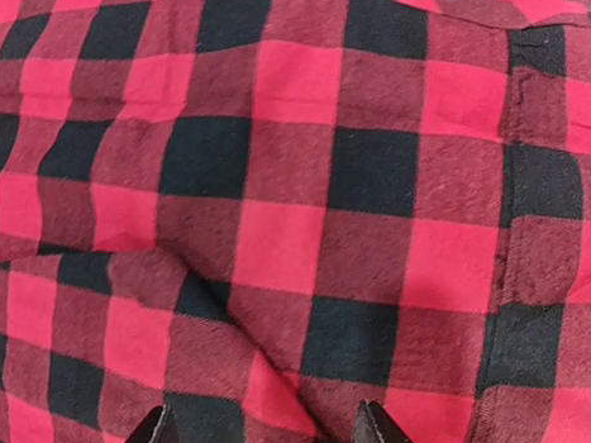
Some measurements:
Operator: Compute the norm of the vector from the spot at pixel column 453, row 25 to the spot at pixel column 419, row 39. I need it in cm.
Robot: The straight-line distance between the spot at pixel column 453, row 25 and the spot at pixel column 419, row 39 is 2.0 centimetres.
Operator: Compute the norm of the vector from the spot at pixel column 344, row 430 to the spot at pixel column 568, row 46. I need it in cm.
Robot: The straight-line distance between the spot at pixel column 344, row 430 and the spot at pixel column 568, row 46 is 21.5 centimetres.
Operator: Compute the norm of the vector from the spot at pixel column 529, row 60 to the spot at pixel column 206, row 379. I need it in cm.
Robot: The straight-line distance between the spot at pixel column 529, row 60 and the spot at pixel column 206, row 379 is 21.1 centimetres.
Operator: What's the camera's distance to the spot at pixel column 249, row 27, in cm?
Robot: The spot at pixel column 249, row 27 sits 20.1 centimetres from the camera.
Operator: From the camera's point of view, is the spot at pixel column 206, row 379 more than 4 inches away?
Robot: Yes
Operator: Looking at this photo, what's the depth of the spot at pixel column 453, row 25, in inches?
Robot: The camera is separated from the spot at pixel column 453, row 25 by 7.3 inches.
